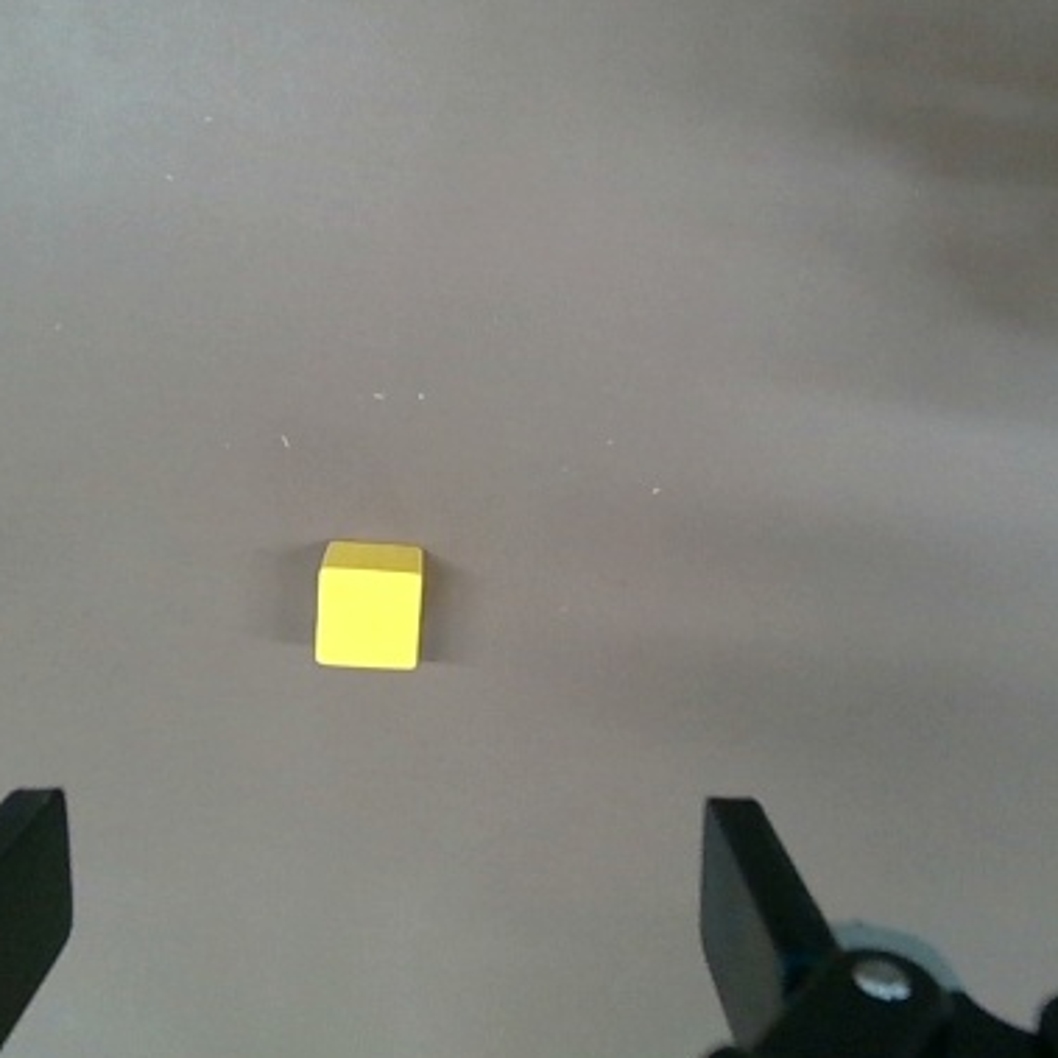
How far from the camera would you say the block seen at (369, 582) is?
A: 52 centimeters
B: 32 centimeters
A

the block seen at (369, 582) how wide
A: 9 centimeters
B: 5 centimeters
B

